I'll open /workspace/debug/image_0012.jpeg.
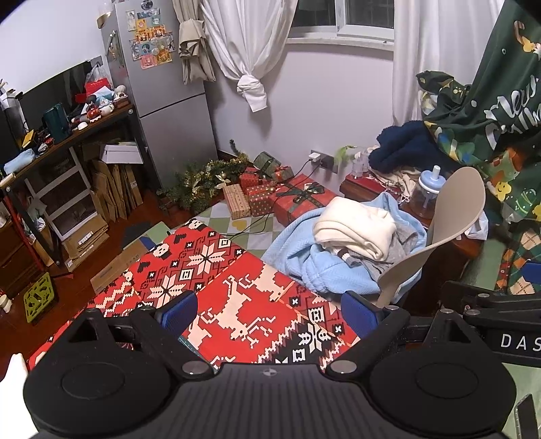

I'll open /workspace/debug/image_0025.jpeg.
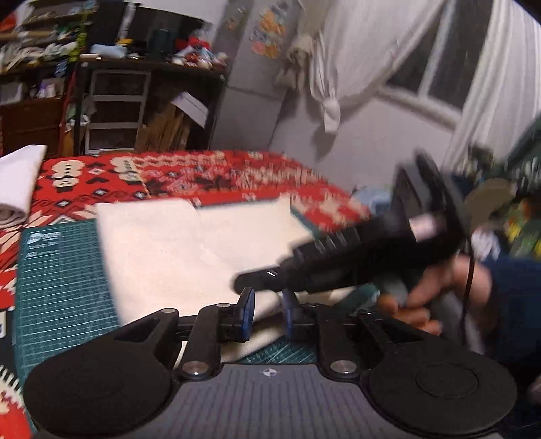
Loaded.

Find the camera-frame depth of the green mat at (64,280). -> About 18.7 cm from the camera.
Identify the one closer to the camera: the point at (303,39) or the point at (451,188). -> Pretty sure it's the point at (451,188).
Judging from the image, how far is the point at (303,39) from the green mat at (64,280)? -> About 182.1 cm, straight-line.
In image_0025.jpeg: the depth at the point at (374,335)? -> Its depth is about 7.5 cm.
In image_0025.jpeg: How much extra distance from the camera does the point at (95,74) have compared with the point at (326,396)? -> Around 110.2 cm, I think.
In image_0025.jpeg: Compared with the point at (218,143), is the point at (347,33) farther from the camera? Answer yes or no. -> No.
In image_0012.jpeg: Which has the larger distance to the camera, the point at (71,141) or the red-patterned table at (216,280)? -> The point at (71,141) is the farther one.
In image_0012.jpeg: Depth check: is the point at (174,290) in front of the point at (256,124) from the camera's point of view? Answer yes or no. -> Yes.
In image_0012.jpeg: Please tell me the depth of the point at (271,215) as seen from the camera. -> I'd estimate 144.9 cm.
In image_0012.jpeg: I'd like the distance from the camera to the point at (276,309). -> I'd say 49.7 cm.
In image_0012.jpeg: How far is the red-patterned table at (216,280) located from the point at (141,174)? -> That's roughly 144.7 cm.
